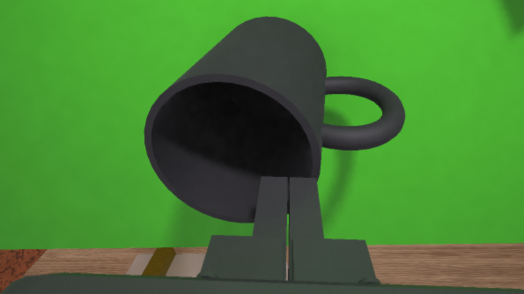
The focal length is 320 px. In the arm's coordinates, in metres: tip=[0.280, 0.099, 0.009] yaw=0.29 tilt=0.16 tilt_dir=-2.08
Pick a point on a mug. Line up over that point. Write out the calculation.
Mug: pixel (249, 127)
Spot straight below the gripper: (306, 94)
Gap right in the image: about -0.035 m
Gap up in the image: about -0.019 m
Image right, in the arm's axes = (cos(yaw), sin(yaw)) = (cos(0.29), sin(0.29)) = (0.958, 0.286)
Image up, in the arm's axes = (-sin(yaw), cos(yaw)) = (-0.286, 0.958)
Move = gap right * image right + gap up * image up = -0.035 * (0.958, 0.286) + (-0.019) * (-0.286, 0.958) = (-0.028, -0.028) m
Goal = tip + move = (0.280, 0.099) + (-0.028, -0.028) = (0.252, 0.071) m
Length of the move = sqrt((-0.028)^2 + (-0.028)^2) = 0.040 m
Lined up before moving (within 0.02 m)? 0.040 >= 0.02, so no
